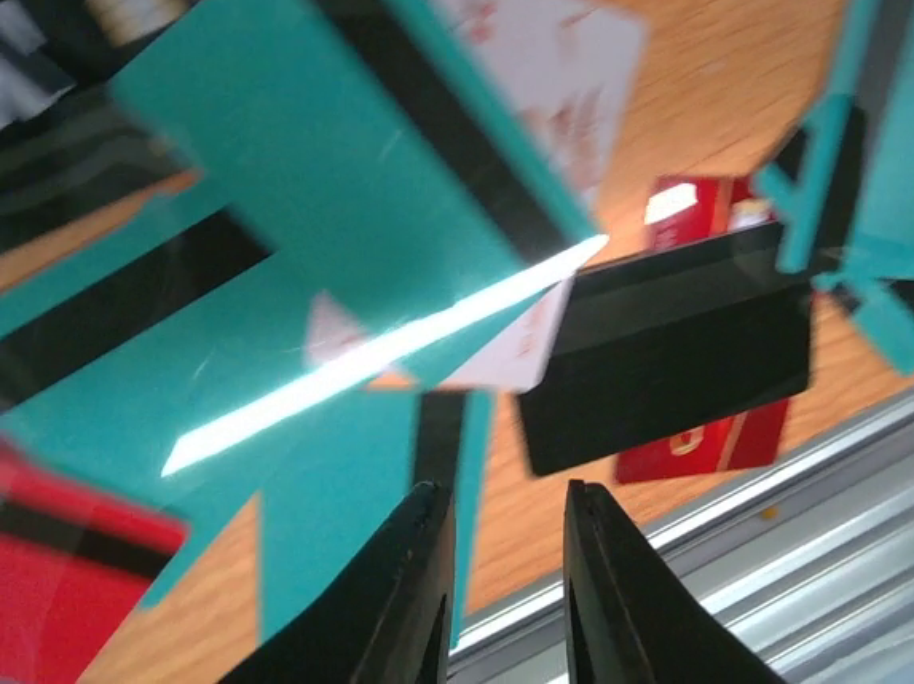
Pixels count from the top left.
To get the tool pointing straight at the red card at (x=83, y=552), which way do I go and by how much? 9.2 centimetres left / 3.6 centimetres down.
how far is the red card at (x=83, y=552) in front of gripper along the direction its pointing 2.3 centimetres.
